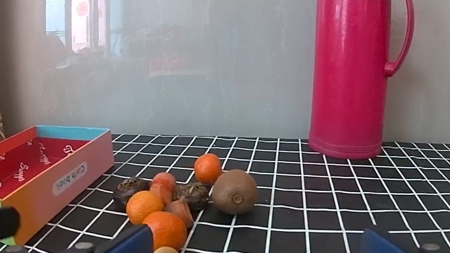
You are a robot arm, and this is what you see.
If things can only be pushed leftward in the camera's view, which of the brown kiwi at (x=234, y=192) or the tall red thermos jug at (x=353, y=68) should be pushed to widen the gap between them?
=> The brown kiwi
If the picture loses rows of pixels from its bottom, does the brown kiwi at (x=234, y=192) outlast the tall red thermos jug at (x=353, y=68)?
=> No
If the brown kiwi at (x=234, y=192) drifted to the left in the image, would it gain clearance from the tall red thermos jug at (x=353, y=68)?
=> Yes
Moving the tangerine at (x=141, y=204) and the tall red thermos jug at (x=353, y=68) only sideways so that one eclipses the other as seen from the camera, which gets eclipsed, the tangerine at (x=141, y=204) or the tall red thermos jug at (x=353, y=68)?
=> The tall red thermos jug
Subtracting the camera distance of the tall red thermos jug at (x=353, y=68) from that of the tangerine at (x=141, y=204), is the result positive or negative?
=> Negative
